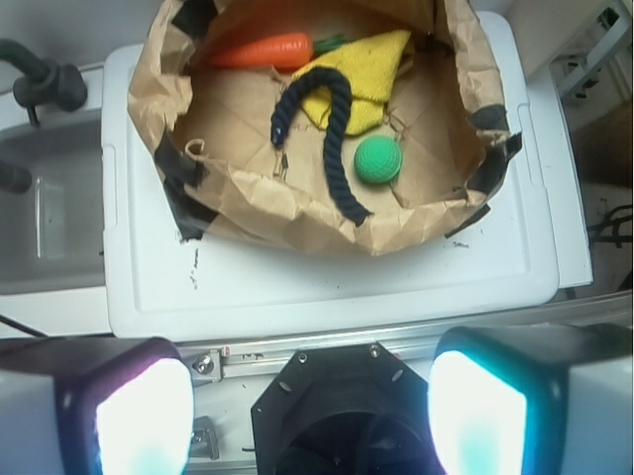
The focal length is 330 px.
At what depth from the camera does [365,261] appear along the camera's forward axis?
0.930 ft

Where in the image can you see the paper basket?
[297,213]

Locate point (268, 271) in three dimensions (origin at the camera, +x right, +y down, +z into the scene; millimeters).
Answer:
(-28, 26, 286)

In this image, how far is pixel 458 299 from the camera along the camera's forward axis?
0.914 feet

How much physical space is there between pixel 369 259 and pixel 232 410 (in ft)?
0.58

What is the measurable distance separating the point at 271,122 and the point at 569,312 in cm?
32.1

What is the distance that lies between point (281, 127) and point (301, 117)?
0.087ft

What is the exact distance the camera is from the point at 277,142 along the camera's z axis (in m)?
0.29

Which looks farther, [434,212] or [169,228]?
[169,228]

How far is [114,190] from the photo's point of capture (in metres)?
0.29

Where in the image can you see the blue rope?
[334, 139]

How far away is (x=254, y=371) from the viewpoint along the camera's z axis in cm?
28.1

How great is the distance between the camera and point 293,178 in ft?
0.96

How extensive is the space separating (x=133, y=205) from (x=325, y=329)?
20.5cm

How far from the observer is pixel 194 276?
287 mm

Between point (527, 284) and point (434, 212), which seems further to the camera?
point (527, 284)

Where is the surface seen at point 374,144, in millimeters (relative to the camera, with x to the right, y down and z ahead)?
(62, -82, 274)

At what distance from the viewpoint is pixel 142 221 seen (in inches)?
11.49

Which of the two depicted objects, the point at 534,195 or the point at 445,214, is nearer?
the point at 445,214
